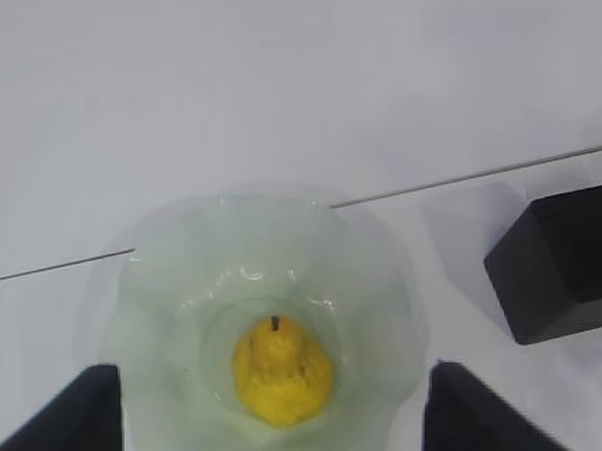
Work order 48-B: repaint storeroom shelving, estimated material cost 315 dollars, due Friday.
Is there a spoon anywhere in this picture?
No, there is no spoon in view.

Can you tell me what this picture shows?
A yellow-orange, pear-like object with a dark stem sits in a pale green bowl with a wavy rim on a white surface, with a black block to the right and dark gripper tips at the bottom edge.

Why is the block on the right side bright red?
It's actually black.

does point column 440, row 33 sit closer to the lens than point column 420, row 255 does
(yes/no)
No.

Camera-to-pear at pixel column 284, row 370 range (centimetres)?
43.6 centimeters.

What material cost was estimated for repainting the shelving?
315 dollars

